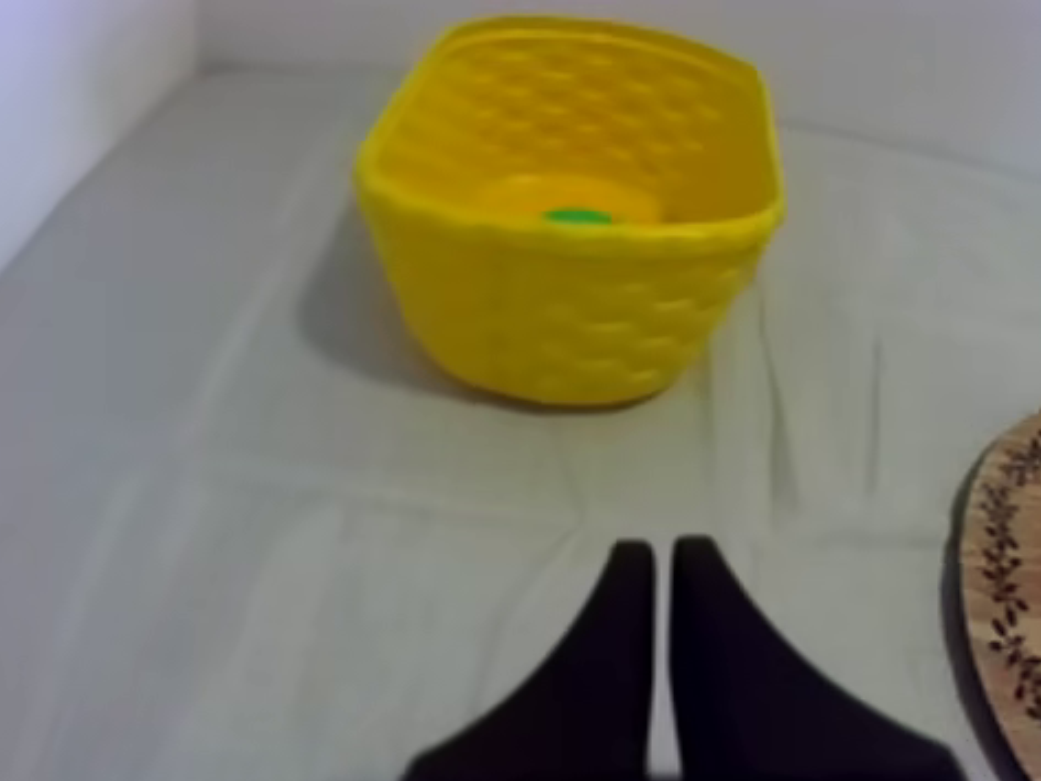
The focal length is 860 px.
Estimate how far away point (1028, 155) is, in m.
0.66
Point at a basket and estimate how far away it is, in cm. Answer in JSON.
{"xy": [573, 311], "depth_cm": 36.9}
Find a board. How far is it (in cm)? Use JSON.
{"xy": [1037, 639], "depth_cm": 35.5}
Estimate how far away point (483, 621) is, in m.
0.34
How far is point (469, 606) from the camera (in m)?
0.35
